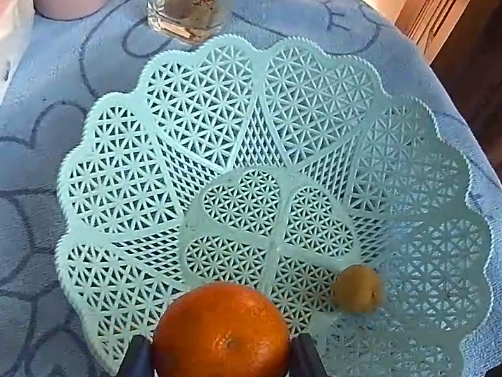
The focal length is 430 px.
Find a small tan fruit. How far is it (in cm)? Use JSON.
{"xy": [358, 287], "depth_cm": 21.2}
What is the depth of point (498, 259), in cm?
22.8
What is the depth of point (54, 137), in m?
0.24
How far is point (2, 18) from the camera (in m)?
0.22
